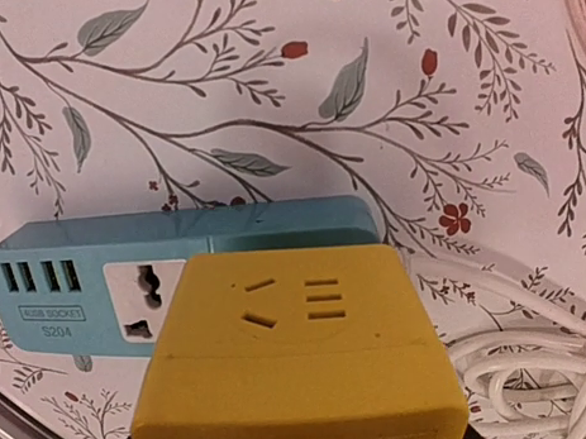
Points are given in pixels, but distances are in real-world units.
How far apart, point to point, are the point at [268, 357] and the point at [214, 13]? 12.1 centimetres.
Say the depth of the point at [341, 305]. 8.8 centimetres.
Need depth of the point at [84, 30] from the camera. 14.4 centimetres.
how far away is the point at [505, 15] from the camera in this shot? 13.8 centimetres.
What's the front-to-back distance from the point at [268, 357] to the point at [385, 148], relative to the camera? 8.1 centimetres.
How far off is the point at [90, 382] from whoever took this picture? 20.1 centimetres.
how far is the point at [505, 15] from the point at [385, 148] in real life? 7.1 centimetres.
